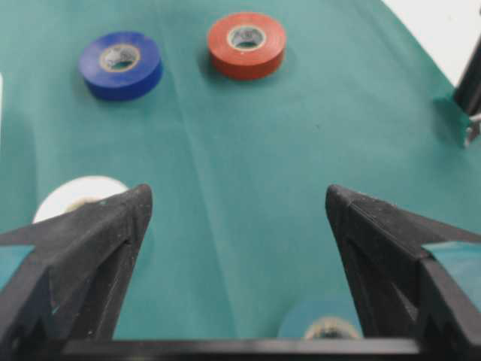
From where the picture was taken, the red tape roll at <246, 41> is about 0.46 meters away.
The distance between the lens and the blue roll at <121, 64> is 0.45 meters.
Between the blue roll at <121, 64> and the red tape roll at <246, 41>, the distance is 0.12 meters.
